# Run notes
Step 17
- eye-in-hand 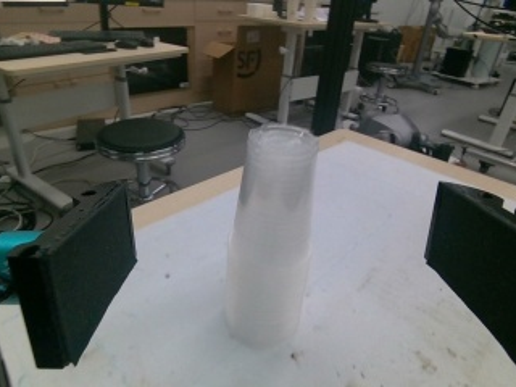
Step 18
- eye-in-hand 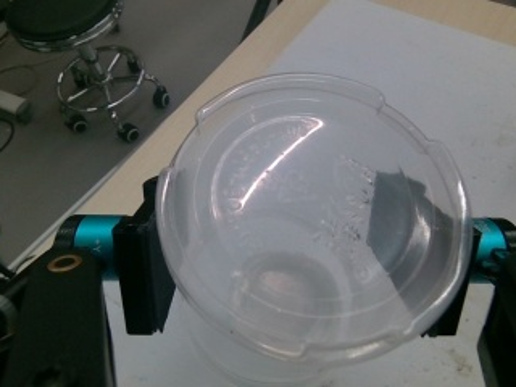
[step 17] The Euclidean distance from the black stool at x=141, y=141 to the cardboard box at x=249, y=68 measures 5.5 ft.
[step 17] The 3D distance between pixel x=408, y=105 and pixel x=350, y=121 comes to 3.7 ft.
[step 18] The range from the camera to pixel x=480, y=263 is 0.3 ft.
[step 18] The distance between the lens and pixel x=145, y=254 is 0.3 ft.
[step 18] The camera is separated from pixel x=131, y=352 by 1.0 ft.
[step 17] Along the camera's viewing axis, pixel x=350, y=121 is 8.6 ft out.
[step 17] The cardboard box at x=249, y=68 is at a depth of 8.7 ft.
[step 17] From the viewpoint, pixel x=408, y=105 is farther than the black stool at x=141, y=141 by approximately 7.2 ft.
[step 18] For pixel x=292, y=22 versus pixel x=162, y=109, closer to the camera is pixel x=292, y=22.
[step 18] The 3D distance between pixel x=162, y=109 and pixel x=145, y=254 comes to 4.4 ft.
